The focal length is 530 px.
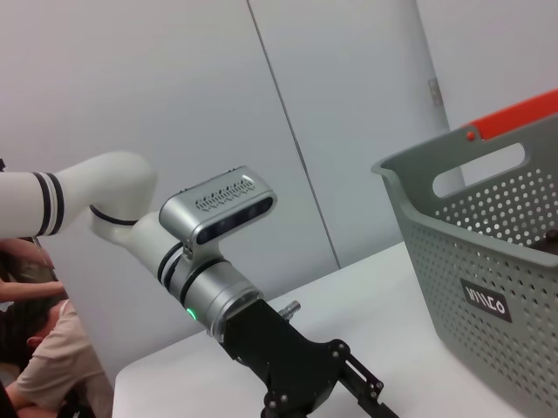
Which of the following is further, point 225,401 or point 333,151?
point 333,151

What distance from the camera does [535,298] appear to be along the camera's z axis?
32.7 centimetres

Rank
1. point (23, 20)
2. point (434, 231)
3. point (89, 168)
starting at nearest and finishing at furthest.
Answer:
point (434, 231), point (89, 168), point (23, 20)

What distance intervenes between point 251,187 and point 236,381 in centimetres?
27.3

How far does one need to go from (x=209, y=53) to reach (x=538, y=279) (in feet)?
1.968

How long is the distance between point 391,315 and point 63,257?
18.66 inches

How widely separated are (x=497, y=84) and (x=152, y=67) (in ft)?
1.591

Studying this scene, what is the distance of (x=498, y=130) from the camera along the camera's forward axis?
0.569 metres

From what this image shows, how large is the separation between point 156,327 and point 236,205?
0.446m

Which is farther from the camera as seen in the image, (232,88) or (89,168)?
(232,88)

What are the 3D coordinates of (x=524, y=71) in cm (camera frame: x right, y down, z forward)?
(30.5, -17.8, 67.8)

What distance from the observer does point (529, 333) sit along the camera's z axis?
349 millimetres

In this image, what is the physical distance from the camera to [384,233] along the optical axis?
0.900 metres

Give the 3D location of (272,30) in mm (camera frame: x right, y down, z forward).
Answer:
(-18, -274, 799)

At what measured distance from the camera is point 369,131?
2.835 ft

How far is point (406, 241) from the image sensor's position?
0.504 meters

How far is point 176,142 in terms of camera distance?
0.790 meters

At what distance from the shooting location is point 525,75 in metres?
0.680

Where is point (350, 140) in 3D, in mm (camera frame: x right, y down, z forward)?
(108, -116, 859)

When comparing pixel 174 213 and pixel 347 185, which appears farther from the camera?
pixel 347 185

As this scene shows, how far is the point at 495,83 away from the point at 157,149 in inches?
19.27

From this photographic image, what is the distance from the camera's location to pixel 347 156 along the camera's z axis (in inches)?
33.93

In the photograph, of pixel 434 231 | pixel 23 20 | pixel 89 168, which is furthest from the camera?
pixel 23 20
